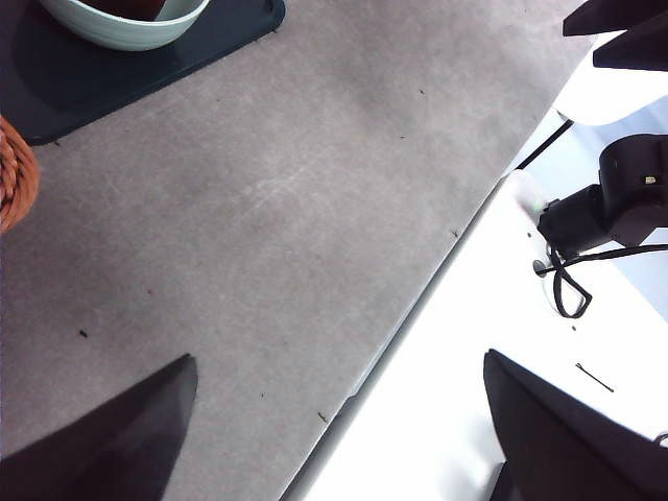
[request] Sweeping sideways from the photo's centre, which direction gets you to the bowl at 112,31 before you hit the edge, right or left?
[reply] Left.
[request] Scanning the photo from its right edge to its left, does the centre come after or before the bowl at 112,31?
[reply] Before.
